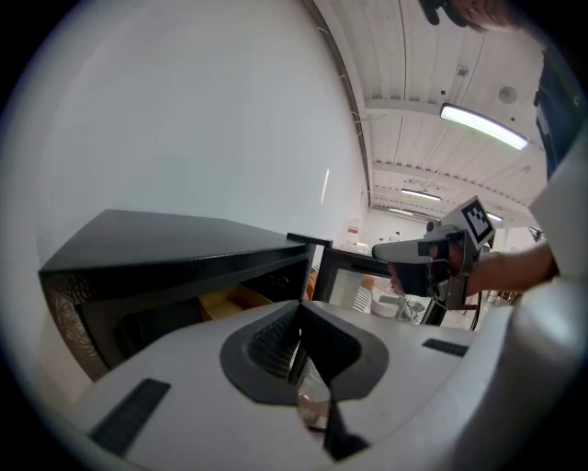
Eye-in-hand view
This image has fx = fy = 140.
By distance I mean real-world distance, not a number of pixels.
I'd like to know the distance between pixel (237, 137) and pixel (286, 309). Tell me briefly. Somewhere around 0.57 m.
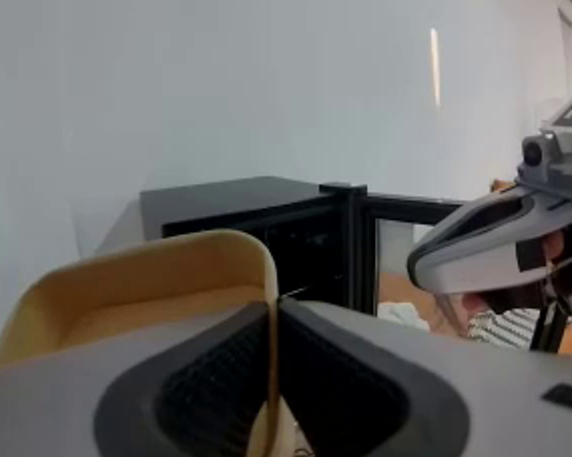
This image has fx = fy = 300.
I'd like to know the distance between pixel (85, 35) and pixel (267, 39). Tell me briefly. Somewhere around 0.51 m.
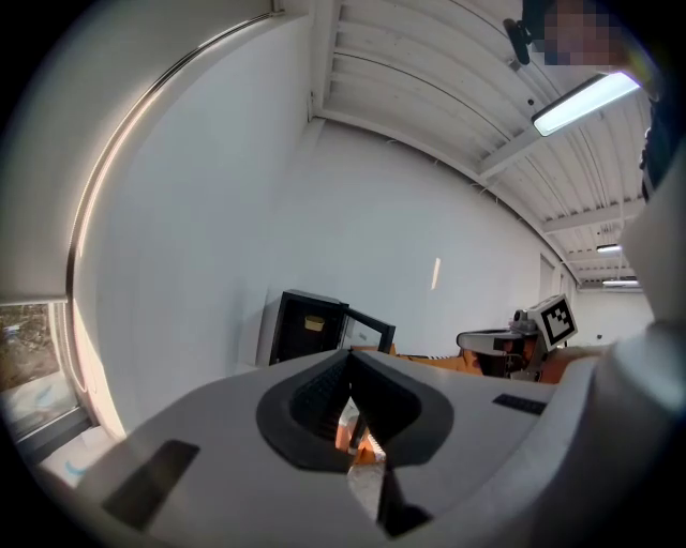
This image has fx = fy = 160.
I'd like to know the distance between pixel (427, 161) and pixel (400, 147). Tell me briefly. Somewhere around 0.35 m.
